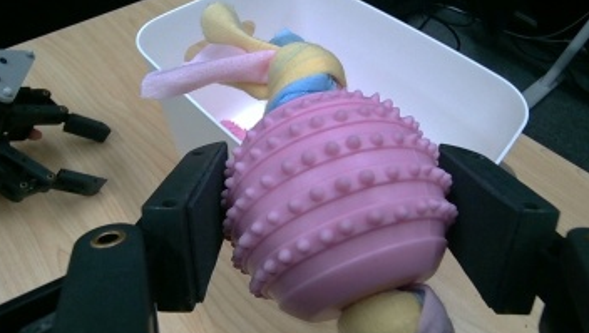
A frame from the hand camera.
From the lens, the spot at (454, 325) is about 29.8 cm away.
Between the spot at (521, 220) and the spot at (454, 325), the distance is 27.4 cm.
In this image, the depth of the spot at (410, 173) is roughly 7.6 cm.
The distance between the lens and the spot at (12, 131) is 34.1 cm.
The estimated depth of the spot at (402, 317) from the camera is 7.2 cm.
The photo places the spot at (434, 250) at a depth of 7.6 cm.
In this image, the depth of the spot at (521, 220) is roughly 6.8 cm.
